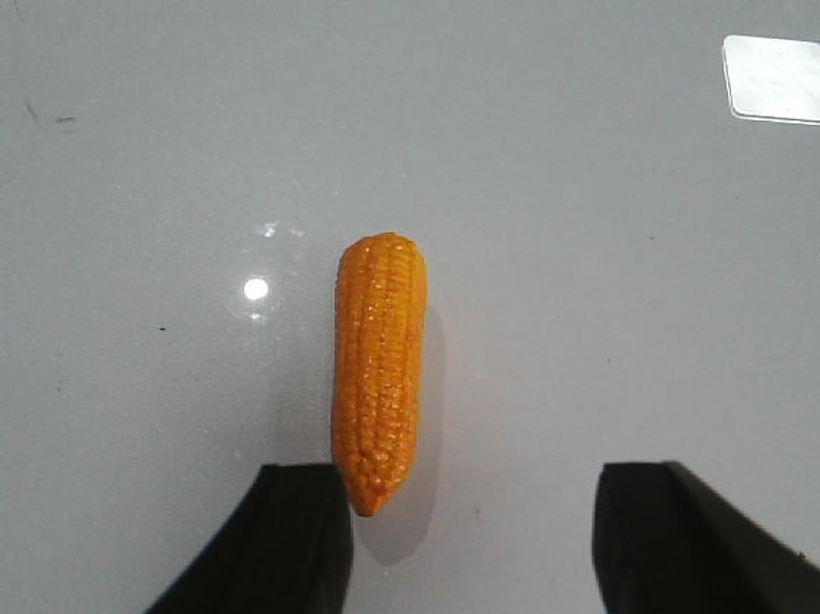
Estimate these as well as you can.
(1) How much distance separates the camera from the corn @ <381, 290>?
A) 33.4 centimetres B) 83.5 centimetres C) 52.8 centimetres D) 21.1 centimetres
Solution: A
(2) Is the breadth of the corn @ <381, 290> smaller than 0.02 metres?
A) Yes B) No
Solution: B
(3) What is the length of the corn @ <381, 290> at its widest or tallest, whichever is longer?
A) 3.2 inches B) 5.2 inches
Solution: B
